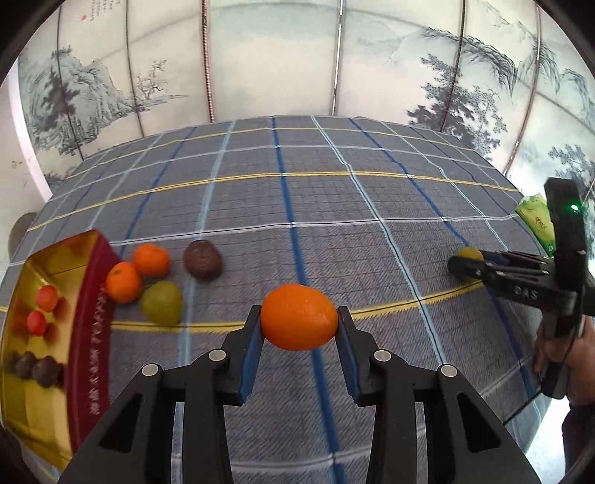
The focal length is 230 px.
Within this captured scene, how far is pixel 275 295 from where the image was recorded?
110 mm

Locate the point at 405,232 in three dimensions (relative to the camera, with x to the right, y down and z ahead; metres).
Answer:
(0.125, -0.022, 0.246)

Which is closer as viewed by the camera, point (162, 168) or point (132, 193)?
point (132, 193)

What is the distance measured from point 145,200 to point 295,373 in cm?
30.5

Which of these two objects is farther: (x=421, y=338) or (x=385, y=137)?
(x=385, y=137)

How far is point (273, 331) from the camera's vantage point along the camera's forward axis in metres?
0.10

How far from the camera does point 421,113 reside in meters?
0.73

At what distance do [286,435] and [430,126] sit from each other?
3.614 feet

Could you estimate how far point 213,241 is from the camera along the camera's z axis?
22.7cm

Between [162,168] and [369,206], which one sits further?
[162,168]

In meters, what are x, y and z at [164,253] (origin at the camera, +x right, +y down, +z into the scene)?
(-0.124, 0.002, 0.185)

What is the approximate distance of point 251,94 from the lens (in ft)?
2.36

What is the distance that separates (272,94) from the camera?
73.0 cm

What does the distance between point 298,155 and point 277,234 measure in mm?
191

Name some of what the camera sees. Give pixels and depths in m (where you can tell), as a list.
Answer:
- orange (298, 316): 0.100 m
- tin (91, 334)
- painted screen (260, 56)

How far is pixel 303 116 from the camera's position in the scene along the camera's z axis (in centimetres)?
53.7

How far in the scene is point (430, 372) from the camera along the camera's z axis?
0.07m

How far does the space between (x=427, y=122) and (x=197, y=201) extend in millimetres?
979
